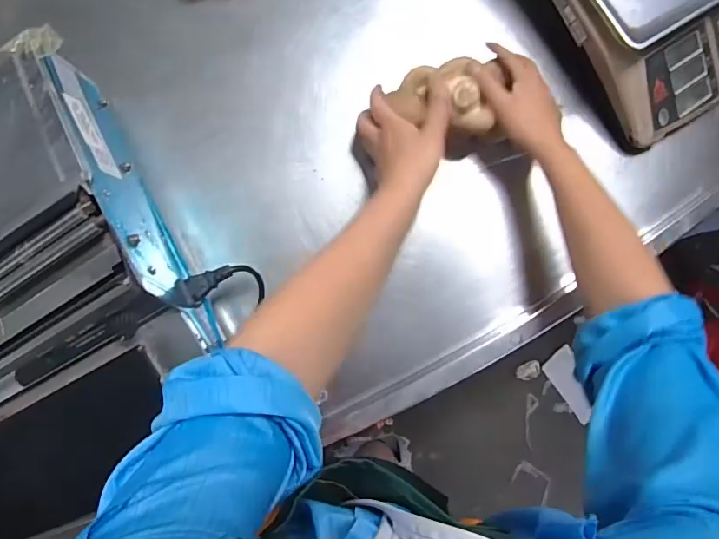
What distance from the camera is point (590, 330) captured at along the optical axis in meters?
0.392

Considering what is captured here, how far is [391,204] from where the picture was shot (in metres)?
0.432

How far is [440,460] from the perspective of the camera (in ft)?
4.657

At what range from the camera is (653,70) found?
0.506m

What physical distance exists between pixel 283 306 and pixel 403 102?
23.7cm

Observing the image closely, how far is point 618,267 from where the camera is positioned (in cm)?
40.2

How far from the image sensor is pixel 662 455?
276 mm

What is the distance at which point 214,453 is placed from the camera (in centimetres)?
27.8

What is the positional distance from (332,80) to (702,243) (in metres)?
1.487

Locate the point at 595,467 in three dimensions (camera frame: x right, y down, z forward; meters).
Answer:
(0.161, 0.135, 0.319)

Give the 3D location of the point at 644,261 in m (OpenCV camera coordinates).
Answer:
(0.237, -0.002, 0.398)

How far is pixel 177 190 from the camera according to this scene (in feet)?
1.952

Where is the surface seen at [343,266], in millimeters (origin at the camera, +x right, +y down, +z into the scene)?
(-12, -2, 385)

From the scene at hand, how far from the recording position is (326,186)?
567 millimetres
